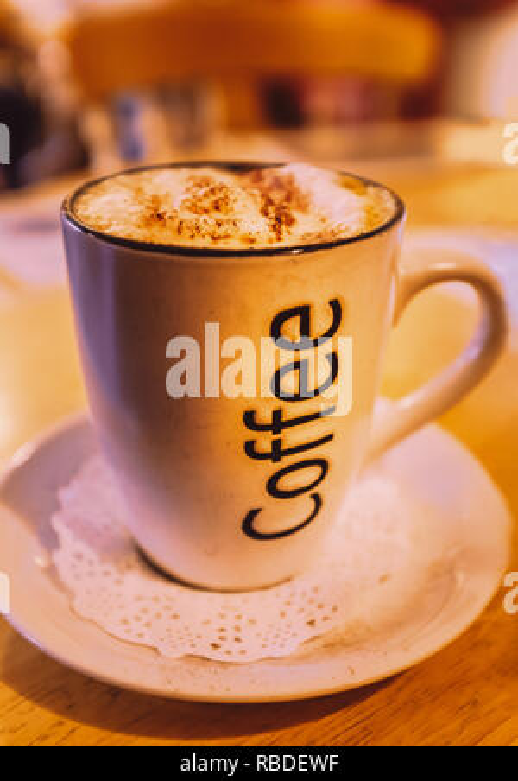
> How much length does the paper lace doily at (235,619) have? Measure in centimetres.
9.8cm
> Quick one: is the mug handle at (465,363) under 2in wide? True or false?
true
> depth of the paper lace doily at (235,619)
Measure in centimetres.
29.4cm
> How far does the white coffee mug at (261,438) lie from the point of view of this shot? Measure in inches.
11.2in
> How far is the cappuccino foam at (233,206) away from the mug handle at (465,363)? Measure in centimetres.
8.6cm
